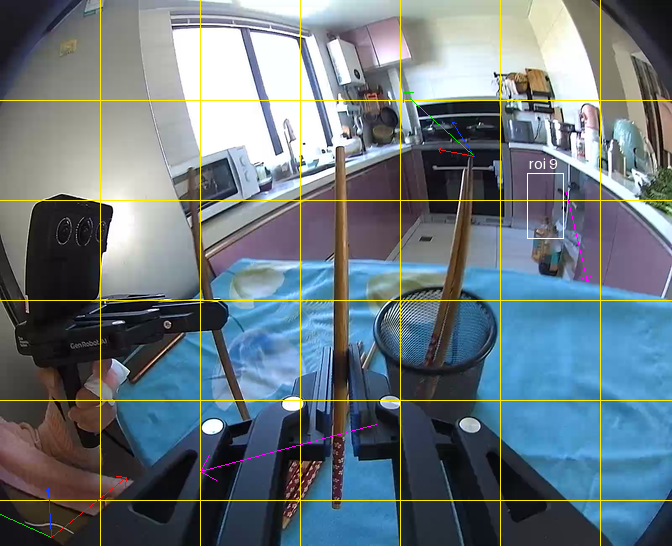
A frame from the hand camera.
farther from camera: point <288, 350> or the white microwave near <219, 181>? The white microwave near <219, 181>
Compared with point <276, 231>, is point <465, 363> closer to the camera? Yes
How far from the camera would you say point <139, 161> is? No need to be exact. 40 centimeters
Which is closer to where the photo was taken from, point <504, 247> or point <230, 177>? Point <230, 177>
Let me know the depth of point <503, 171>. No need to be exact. 171 centimeters
